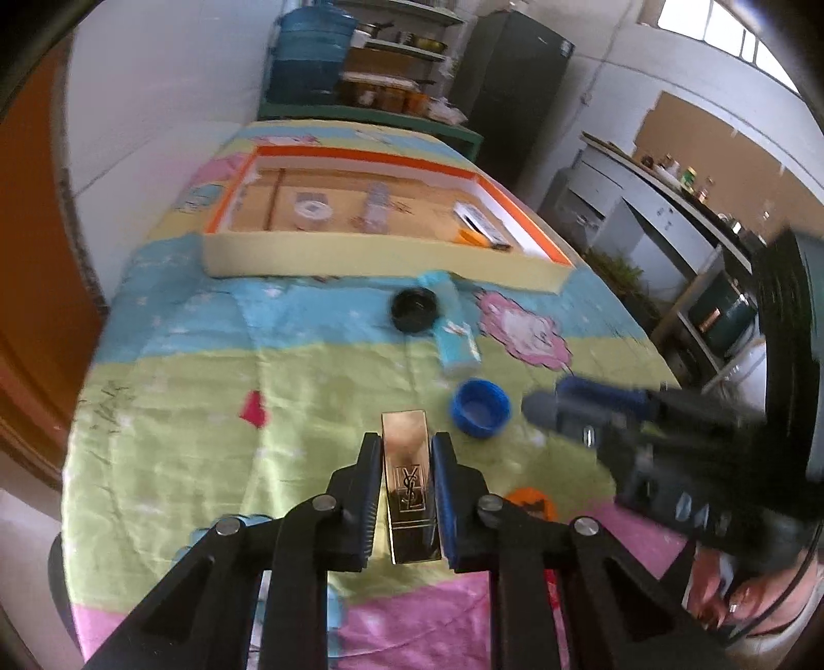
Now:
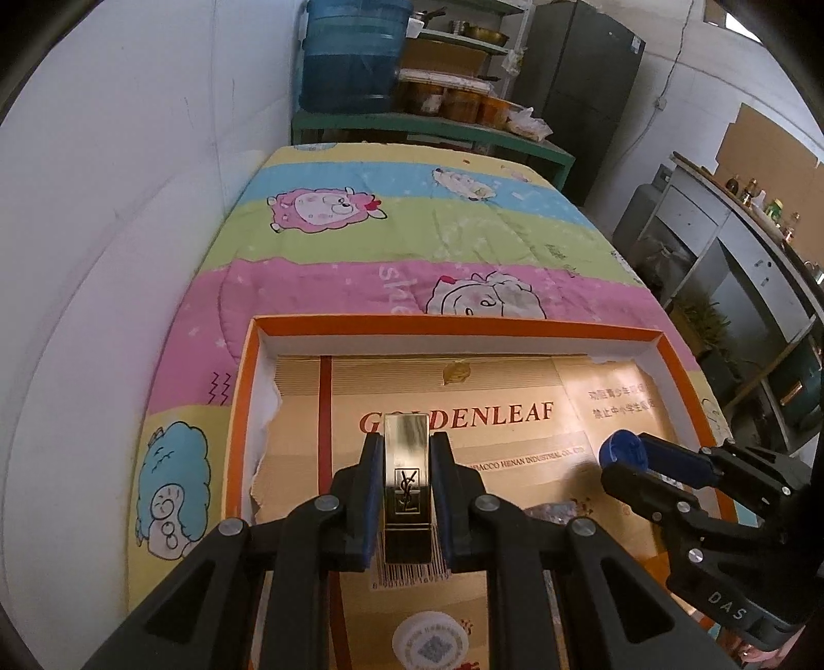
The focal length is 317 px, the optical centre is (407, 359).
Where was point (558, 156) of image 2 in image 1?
[468, 136]
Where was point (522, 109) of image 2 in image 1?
[438, 100]
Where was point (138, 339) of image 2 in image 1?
[188, 165]
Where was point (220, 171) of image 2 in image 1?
[224, 121]
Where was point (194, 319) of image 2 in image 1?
[215, 168]
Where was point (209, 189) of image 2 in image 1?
[219, 126]
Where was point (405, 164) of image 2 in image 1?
[336, 128]
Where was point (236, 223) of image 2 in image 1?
[232, 146]
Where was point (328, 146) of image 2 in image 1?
[286, 121]
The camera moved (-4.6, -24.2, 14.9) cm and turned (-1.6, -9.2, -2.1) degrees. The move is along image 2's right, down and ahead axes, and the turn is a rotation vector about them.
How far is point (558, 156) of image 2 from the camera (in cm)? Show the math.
Match in image 1: (468, 136)
Lens distortion: too large to triangulate
Depth by eye ≈ 71.5 cm
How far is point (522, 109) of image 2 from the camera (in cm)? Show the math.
Match in image 1: (438, 100)
Lens distortion: too large to triangulate
Depth by eye ≈ 66.2 cm
